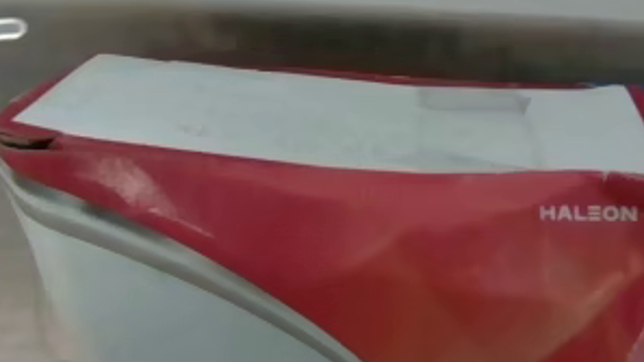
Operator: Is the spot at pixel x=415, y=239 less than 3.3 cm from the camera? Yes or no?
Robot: No
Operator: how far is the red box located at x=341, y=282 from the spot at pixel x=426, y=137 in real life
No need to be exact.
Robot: 2 cm
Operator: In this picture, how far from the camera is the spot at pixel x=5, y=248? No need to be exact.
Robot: 12 cm
